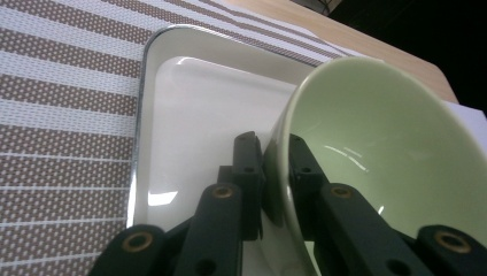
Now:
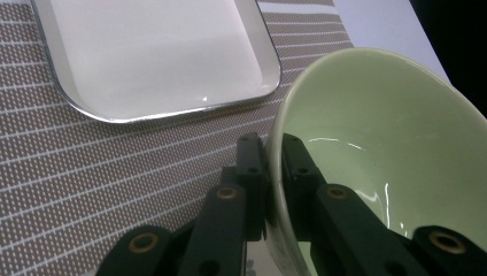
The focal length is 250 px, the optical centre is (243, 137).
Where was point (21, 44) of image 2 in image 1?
[101, 190]
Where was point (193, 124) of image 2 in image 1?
out of view
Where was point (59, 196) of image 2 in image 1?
out of view
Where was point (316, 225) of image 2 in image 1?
on the gripper
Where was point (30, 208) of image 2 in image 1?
out of view
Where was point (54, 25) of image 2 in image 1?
[146, 166]
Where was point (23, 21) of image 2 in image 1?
[114, 158]
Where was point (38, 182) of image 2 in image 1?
out of view
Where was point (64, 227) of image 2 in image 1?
out of view
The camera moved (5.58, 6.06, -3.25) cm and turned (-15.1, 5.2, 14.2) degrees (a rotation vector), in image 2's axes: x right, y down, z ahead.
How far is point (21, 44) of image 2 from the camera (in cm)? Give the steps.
Match in image 1: (101, 190)
Lens distortion: small
Without the rotation = (101, 190) rotated by (15.1, -5.2, -14.2) degrees = (86, 161)
Disparity in y = 161 - 44 = 117 px
Pixels from centre = 161 - 137 = 24 px
Depth = (focal length × move down - pixels from centre × move ahead) / disparity = (250 × 6.06 - 24 × (-3.25)) / 117 = (1515 - (-78)) / 117 = 1593 / 117 = 13.6 cm
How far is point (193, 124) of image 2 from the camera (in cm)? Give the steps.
Match in image 1: out of view, so can't triangulate
Estimated depth ≈ 17.0 cm
